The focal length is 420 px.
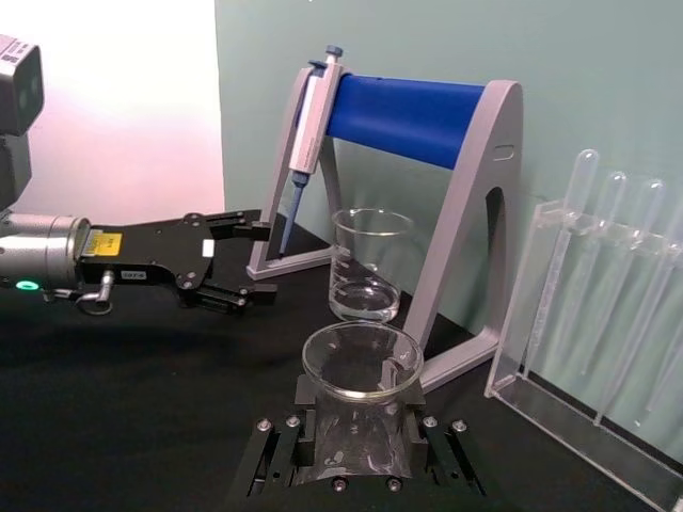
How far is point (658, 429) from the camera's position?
350 millimetres

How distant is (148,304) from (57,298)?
140 millimetres

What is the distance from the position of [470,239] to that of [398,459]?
0.359 meters

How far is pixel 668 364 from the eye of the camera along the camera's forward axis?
1.103ft

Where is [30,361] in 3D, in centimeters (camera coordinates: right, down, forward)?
(-29.1, 9.9, 39.3)

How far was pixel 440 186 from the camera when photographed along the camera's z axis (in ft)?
1.640

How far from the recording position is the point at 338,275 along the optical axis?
479mm

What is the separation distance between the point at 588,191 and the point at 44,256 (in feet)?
1.316

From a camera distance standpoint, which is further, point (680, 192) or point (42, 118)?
point (42, 118)

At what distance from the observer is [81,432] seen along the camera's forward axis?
321mm

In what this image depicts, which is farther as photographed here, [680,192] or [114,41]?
[114,41]

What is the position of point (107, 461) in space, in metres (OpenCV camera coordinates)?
(-0.167, 0.148, 0.299)

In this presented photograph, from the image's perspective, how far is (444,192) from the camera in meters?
0.495

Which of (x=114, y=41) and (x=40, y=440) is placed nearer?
(x=40, y=440)

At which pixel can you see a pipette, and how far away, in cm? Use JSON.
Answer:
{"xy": [310, 117], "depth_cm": 46.2}

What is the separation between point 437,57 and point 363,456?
44.8cm

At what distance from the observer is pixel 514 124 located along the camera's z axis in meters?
0.325

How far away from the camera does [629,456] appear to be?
0.336m
